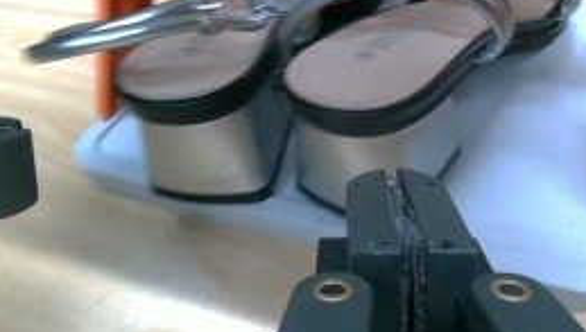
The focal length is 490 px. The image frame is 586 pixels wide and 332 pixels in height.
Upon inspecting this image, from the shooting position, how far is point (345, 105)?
146mm

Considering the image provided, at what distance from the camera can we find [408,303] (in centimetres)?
7.6

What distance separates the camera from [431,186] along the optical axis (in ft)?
0.314

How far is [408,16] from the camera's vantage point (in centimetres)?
18.0

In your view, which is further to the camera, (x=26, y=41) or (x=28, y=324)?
(x=26, y=41)

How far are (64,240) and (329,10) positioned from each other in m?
0.146

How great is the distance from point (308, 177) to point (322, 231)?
21 mm

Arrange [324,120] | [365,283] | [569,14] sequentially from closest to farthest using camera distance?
[365,283] → [324,120] → [569,14]

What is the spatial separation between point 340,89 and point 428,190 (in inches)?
2.58

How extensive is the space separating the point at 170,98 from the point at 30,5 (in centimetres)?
29.4

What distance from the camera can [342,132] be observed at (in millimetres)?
150

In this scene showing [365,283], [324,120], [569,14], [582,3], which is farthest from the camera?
[582,3]

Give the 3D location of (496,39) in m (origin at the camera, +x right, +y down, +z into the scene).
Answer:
(0.070, -0.044, 0.163)

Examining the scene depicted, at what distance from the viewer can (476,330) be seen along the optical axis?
2.62 inches

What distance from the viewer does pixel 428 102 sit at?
0.150 m

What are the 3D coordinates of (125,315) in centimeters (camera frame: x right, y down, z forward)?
(-6.1, 5.5, 18.7)

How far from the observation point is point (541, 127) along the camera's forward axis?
0.641 ft

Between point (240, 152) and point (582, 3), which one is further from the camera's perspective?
point (582, 3)

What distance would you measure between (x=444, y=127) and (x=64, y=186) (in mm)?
178

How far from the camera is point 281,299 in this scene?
0.177 meters

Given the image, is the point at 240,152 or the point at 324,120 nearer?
the point at 324,120

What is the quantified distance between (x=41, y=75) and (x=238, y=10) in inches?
8.09

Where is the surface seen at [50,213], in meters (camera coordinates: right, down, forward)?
(-0.107, 0.022, 0.232)
